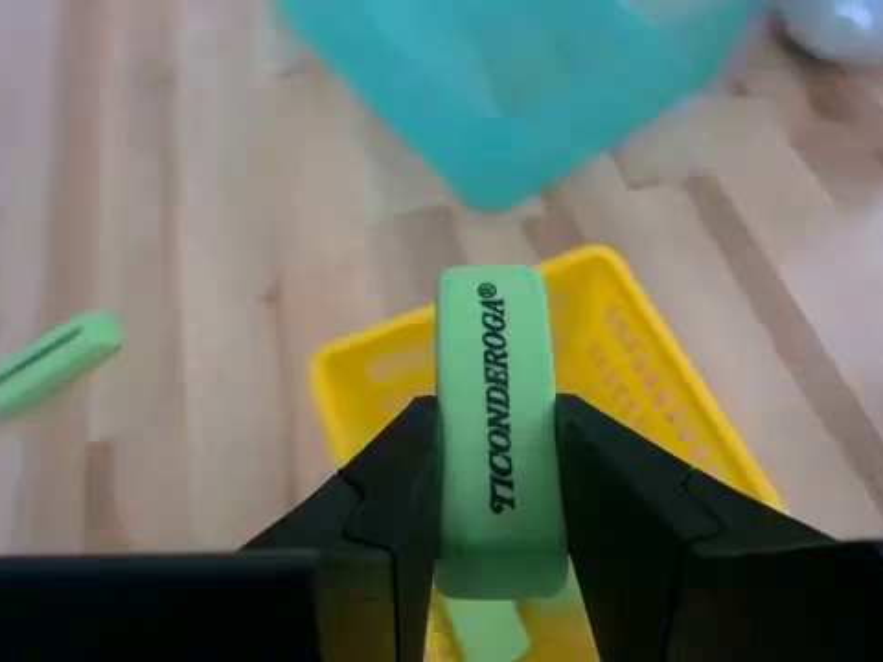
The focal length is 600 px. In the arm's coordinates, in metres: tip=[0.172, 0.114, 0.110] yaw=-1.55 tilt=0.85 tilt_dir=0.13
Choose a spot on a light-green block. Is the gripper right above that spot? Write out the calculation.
Light-green block: at (499, 427)
Where the gripper would land: (506, 428)
Error right in the picture ≈ -0.001 m
Error up in the picture ≈ -0.003 m
Picture right, in the arm's axes = (cos(yaw), sin(yaw)) = (cos(-1.55), sin(-1.55)) = (0.021, -1.000)
Picture up, in the arm's axes = (-sin(yaw), cos(yaw)) = (1.000, 0.021)
Move = error right × picture right + error up × picture up = -0.001 × (0.021, -1.000) + (-0.003) × (1.000, 0.021) = (-0.003, 0.001) m
Target = tip + move = (0.172, 0.114) + (-0.003, 0.001) = (0.169, 0.115) m
Length of the move = √((-0.003)² + 0.001²) = 0.003 m
Lined up (within 0.02 m)? 0.003 < 0.02, so yes
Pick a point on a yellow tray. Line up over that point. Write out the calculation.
Yellow tray: at (674, 405)
Where the gripper would land: (506, 428)
Error right in the picture ≈ 0.052 m
Error up in the picture ≈ 0.034 m
Picture right, in the arm's axes = (cos(yaw), sin(yaw)) = (cos(-1.55), sin(-1.55)) = (0.021, -1.000)
Picture up, in the arm's axes = (-sin(yaw), cos(yaw)) = (1.000, 0.021)
Move = error right × picture right + error up × picture up = 0.052 × (0.021, -1.000) + 0.034 × (1.000, 0.021) = (0.035, -0.051) m
Target = tip + move = (0.172, 0.114) + (0.035, -0.051) = (0.207, 0.063) m
Length of the move = √(0.035² + (-0.051)²) = 0.062 m
Lined up before the move (within 0.02 m)? 0.062 ≥ 0.02, so no
